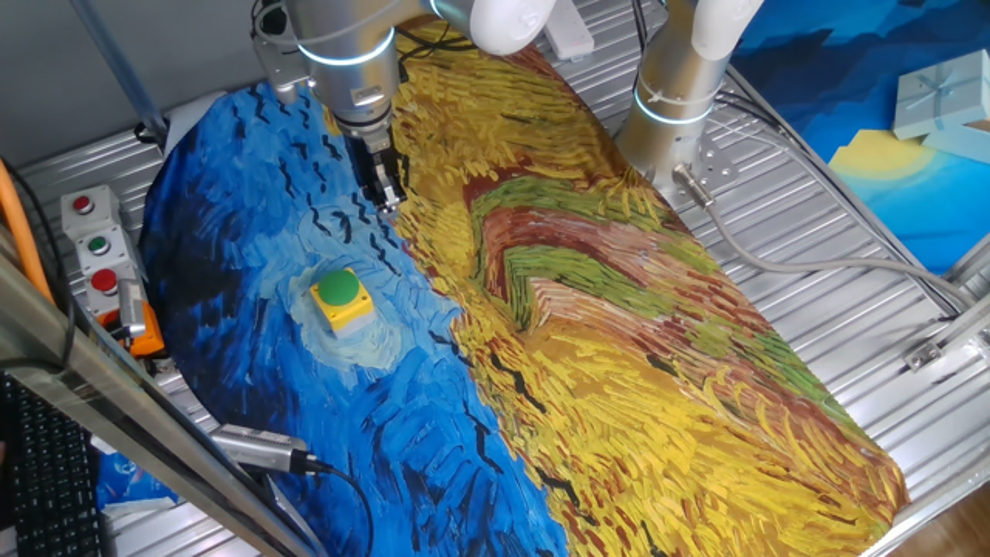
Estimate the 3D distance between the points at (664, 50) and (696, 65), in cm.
5.1
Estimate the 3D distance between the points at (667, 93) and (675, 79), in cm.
3.0
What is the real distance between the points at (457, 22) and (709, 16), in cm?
40.0
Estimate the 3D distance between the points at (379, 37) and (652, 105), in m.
0.529
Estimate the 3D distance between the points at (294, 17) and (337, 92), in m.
0.089
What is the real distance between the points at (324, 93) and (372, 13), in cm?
11.7
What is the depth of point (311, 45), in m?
0.696
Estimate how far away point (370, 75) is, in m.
0.733
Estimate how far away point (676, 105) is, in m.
1.073
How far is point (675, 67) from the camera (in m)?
1.017
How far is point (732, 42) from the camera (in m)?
0.987
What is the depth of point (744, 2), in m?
0.918
